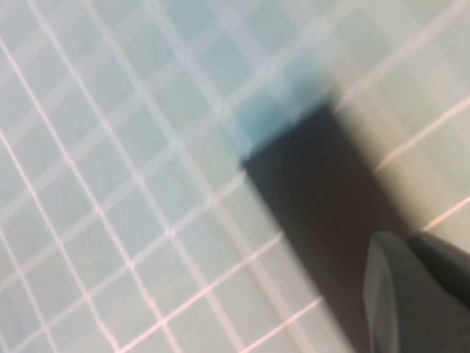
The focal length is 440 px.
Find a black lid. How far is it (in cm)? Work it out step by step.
Position in the image: (322, 198)
Edges: (298, 257), (392, 200)
Size in the image = sqrt((392 - 298)^2 + (257 - 200)^2) = 110 px
Real size: about 7.4 cm
Depth = focal length * real size / size in the image = 440 * 7.4 / 110 = 29.6 cm
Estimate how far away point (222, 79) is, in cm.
35.2
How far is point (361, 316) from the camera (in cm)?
29.6
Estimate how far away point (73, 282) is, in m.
0.37
